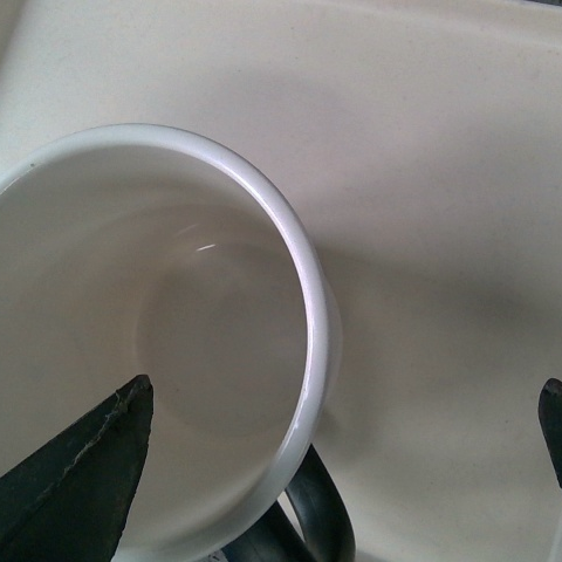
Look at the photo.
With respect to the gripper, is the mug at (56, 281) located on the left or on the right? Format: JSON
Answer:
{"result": "left"}
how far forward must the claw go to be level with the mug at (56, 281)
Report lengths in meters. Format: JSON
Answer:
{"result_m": 0.039}
